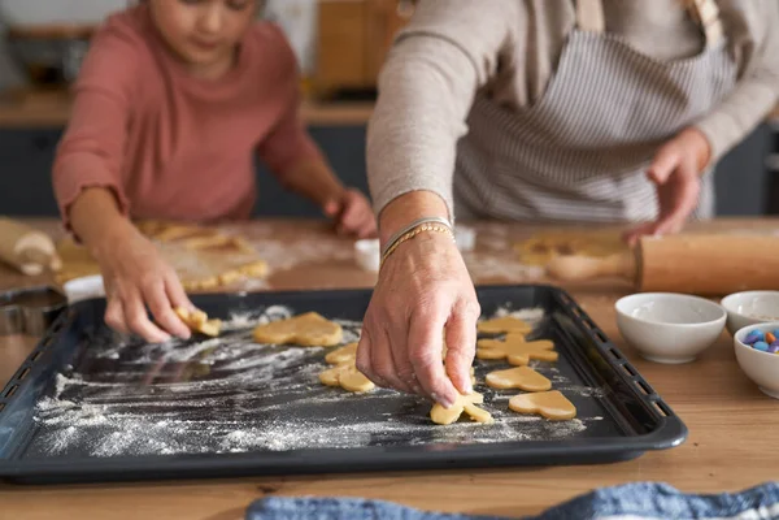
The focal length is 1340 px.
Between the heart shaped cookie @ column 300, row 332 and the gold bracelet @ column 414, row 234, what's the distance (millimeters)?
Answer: Around 219 mm.
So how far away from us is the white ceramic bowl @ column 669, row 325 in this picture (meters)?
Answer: Its depth is about 1.171 m.
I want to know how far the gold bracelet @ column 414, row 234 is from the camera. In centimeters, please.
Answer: Close to 108.9 cm.
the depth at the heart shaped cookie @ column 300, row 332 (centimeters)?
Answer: I'd say 126.0 cm.
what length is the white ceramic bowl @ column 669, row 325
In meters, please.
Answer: I make the white ceramic bowl @ column 669, row 325 about 0.095 m.
